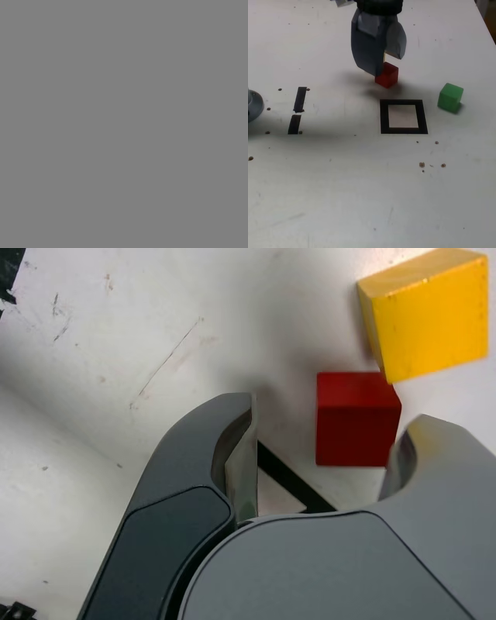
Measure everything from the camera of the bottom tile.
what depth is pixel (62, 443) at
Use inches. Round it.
around 10 in
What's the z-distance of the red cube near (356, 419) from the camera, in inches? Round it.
around 6 in
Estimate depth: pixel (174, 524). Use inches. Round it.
around 3 in
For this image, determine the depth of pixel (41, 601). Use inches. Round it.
around 19 in
